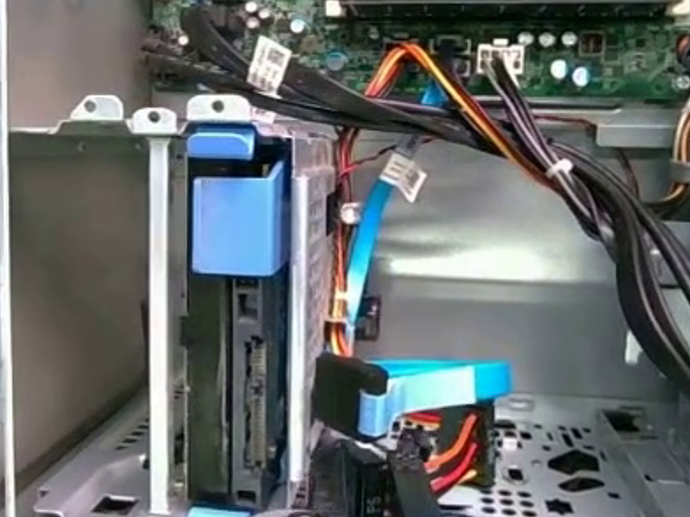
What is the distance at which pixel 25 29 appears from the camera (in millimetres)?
224

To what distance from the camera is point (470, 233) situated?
338 mm

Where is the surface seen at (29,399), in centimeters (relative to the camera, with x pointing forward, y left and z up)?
(23.6, 10.7, -4.8)

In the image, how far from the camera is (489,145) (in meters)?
0.26

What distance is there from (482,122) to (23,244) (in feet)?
0.55

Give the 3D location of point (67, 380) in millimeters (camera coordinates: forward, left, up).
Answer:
(263, 104, -46)

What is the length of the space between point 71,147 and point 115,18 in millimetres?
66

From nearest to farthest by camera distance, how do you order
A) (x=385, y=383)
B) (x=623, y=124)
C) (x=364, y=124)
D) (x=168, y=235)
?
(x=385, y=383) → (x=168, y=235) → (x=364, y=124) → (x=623, y=124)

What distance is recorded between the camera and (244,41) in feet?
1.04

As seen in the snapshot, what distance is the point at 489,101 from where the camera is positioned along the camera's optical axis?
0.28 meters

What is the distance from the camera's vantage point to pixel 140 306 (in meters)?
0.34

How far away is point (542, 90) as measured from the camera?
1.006 feet

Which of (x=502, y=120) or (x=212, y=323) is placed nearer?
(x=212, y=323)

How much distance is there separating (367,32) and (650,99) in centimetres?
12.7

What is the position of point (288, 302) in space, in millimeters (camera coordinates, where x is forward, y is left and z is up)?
(204, 16, -12)

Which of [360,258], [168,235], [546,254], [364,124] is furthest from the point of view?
[546,254]

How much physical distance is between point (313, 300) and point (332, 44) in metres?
0.14

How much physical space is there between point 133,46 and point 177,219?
14.9 centimetres

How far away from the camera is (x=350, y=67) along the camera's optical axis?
1.029ft

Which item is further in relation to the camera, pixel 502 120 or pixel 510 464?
pixel 510 464

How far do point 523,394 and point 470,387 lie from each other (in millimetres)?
194

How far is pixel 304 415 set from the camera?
0.20 metres

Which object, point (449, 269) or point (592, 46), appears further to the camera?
point (449, 269)
